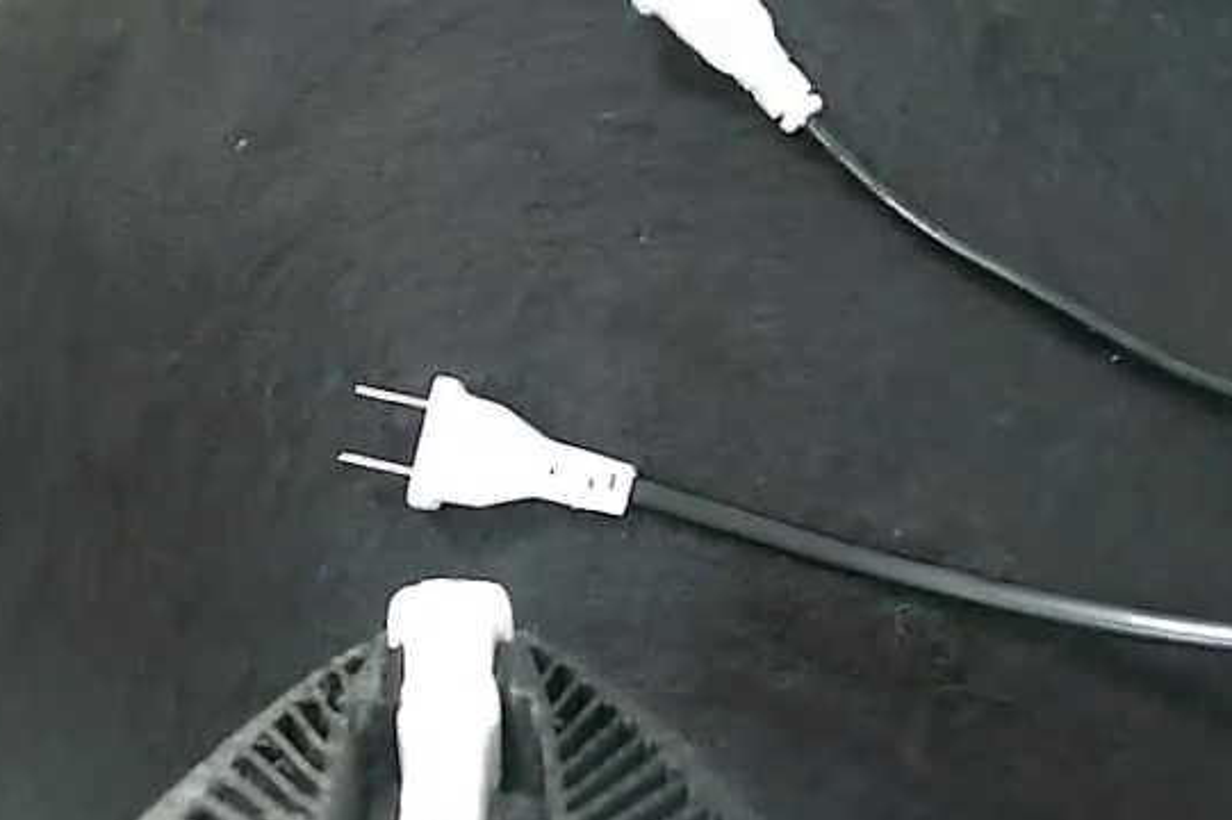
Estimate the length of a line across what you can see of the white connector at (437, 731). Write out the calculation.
Physical span ~ 1.2 cm
Edge pixels: (397, 731), (502, 731)
Apparent span = 502 - 397 = 105 px
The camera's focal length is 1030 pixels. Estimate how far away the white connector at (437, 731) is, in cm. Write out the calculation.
Depth = focal length * physical span / apparent span = 1030 * 1.2 / 105 = 11.8 cm
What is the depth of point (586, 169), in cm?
20.2
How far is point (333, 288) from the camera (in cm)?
20.6
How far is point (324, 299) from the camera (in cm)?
20.6
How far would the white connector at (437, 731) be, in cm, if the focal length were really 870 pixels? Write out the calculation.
Depth = focal length * physical span / apparent span = 870 * 1.2 / 105 = 9.9 cm
